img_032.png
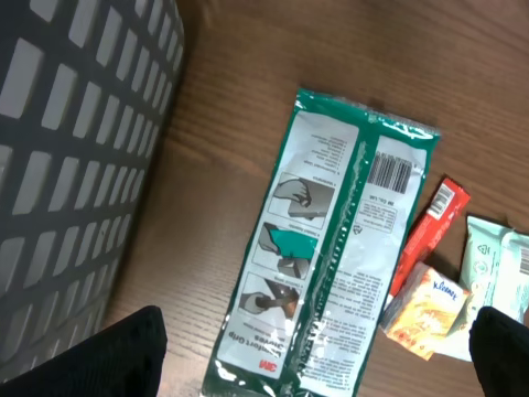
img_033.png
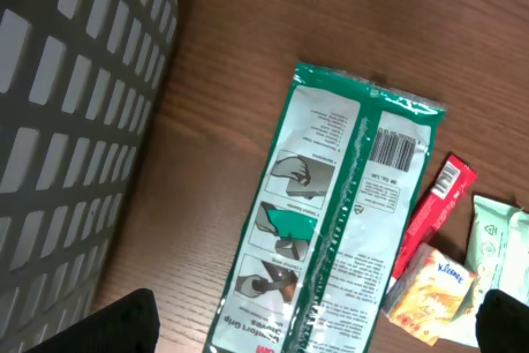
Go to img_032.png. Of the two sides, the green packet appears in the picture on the right.
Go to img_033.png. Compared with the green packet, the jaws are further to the left in the image.
